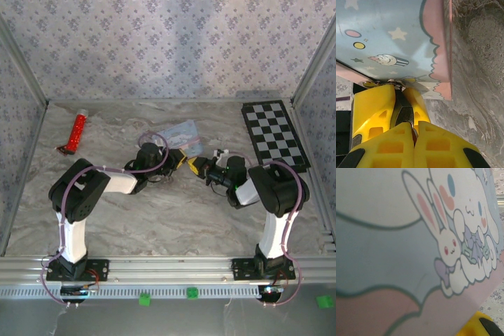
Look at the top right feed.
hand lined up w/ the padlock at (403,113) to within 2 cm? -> Yes
